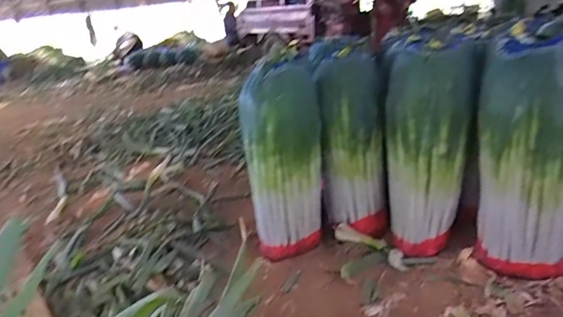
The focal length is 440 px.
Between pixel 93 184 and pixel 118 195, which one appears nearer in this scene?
pixel 118 195

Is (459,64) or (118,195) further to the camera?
(118,195)

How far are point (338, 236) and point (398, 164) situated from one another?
393mm

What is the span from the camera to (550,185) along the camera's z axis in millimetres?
1296

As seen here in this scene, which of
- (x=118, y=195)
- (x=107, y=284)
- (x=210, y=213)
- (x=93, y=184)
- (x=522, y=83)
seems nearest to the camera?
(x=522, y=83)

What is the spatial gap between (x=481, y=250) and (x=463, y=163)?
300mm

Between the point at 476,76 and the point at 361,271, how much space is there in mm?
744

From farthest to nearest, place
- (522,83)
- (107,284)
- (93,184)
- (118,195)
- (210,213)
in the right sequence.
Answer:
(93,184)
(118,195)
(210,213)
(107,284)
(522,83)

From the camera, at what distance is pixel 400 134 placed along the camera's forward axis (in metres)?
1.411

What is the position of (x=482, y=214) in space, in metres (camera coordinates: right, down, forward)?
(0.631, 0.175, 1.382)

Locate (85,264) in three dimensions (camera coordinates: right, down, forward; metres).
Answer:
(-0.759, 0.408, 1.700)

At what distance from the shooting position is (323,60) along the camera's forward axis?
5.504ft

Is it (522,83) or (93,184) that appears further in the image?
(93,184)

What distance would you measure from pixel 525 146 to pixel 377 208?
1.914 ft

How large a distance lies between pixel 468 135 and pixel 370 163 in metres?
0.349

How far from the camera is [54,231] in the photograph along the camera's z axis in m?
1.983

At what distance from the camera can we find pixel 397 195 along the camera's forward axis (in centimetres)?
152.0

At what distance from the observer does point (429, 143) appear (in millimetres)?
1409

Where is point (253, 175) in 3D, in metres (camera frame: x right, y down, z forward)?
(-0.097, 0.060, 1.542)

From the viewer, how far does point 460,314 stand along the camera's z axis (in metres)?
1.265

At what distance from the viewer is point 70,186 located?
2453mm

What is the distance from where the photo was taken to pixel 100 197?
2.281 metres

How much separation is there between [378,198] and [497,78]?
57.9 centimetres
